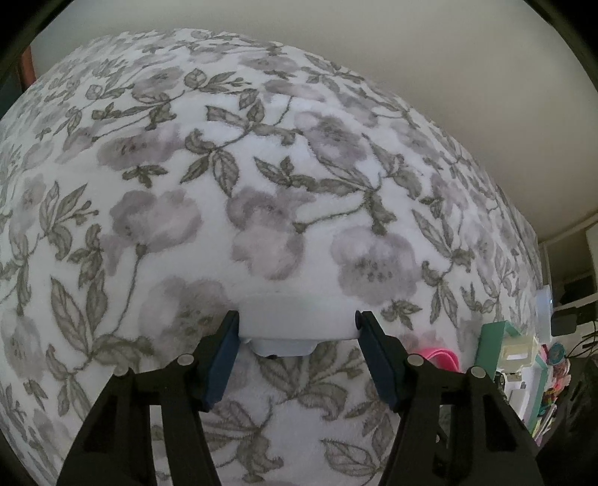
Q1. Okay, the surface at (x=227, y=391) versus the surface at (x=426, y=160): which one's closer to the camera?
A1. the surface at (x=227, y=391)

Q2. How far is the surface at (x=286, y=205) from me, looking through this camera?
A2. Close to 15.5 cm.

Q3. What distance is the surface at (x=307, y=205) from the camera at?
A3. It's roughly 15.9 cm from the lens.

Q4. Hey, which is nearer the camera, the surface at (x=411, y=193) or the surface at (x=114, y=334)?
A4. the surface at (x=114, y=334)

